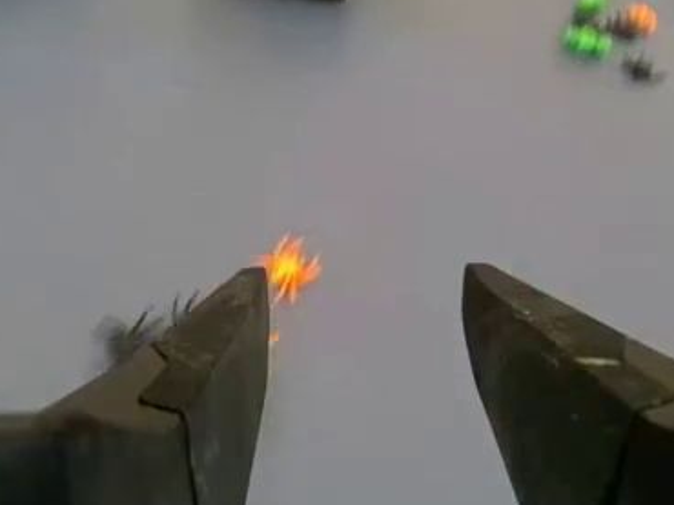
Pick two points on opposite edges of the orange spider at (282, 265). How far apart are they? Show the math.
Physical size ≈ 2.3 cm
Edge pixels: (271, 254), (303, 286)
Size in pixels = √((303 − 271)² + (286 − 254)²) = 45 px
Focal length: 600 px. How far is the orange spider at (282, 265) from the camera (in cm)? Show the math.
Depth = focal length × physical size ÷ size in pixels = 600 × 2.3 ÷ 45 = 30.7 cm
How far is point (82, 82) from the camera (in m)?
0.34
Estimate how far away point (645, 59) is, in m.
0.47
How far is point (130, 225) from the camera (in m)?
0.29
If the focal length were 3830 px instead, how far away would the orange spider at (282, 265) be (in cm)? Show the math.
Depth = focal length × physical size ÷ size in pixels = 3830 × 2.3 ÷ 45 = 195.8 cm
